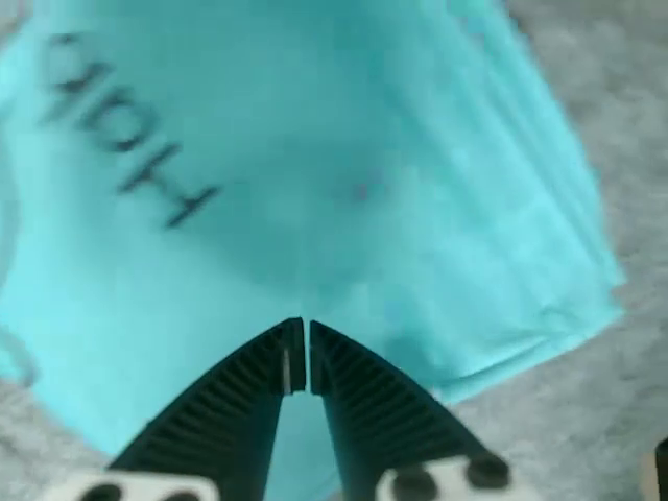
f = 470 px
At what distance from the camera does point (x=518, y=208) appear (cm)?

I'd say 12.2 centimeters.

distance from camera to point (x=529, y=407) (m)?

The camera is 0.160 meters from point (x=529, y=407).

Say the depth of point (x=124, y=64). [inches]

The depth is 4.5 inches.

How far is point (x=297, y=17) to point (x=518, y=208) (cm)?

Roughly 7.1 centimeters.

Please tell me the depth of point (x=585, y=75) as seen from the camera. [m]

Around 0.097 meters.

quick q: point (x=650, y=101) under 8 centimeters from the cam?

no

